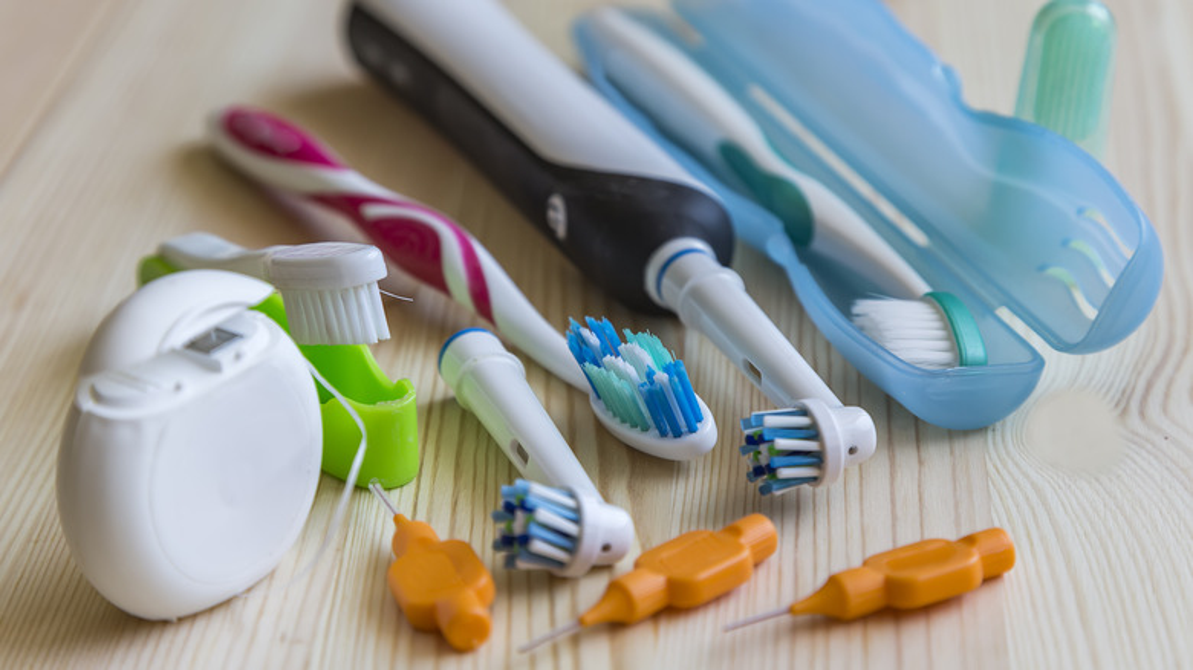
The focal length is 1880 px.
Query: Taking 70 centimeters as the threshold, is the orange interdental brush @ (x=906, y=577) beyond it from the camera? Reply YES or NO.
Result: NO
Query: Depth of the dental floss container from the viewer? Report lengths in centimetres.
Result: About 30.7 centimeters
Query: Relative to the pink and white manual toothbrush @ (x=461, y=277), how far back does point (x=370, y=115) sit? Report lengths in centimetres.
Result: About 10.5 centimeters
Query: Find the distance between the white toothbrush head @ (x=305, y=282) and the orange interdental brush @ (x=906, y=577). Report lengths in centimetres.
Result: About 11.5 centimeters
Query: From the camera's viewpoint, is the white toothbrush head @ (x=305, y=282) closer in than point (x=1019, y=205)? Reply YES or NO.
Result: YES
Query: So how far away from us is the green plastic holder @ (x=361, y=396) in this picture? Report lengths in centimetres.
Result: About 35.8 centimeters
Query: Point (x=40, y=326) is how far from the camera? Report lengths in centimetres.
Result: About 40.5 centimeters
